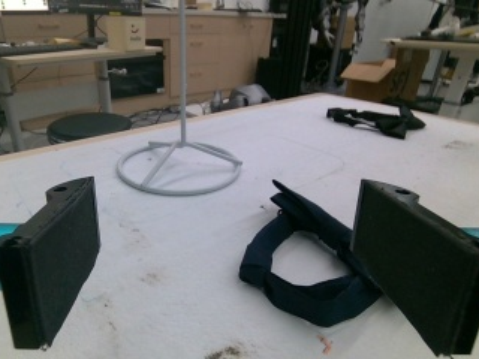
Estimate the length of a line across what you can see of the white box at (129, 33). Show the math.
Real span ≈ 17.1 cm
Edges: (108, 33), (144, 33)
Apparent span = 144 - 108 = 36 px
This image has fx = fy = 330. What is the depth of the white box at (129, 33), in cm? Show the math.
Depth = focal length × real span / apparent span = 330 × 17.1 / 36 = 156.8 cm
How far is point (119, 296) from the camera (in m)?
0.20
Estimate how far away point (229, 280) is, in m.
0.21
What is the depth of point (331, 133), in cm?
48.2
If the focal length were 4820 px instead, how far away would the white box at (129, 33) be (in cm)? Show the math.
Depth = focal length × real span / apparent span = 4820 × 17.1 / 36 = 2289.5 cm
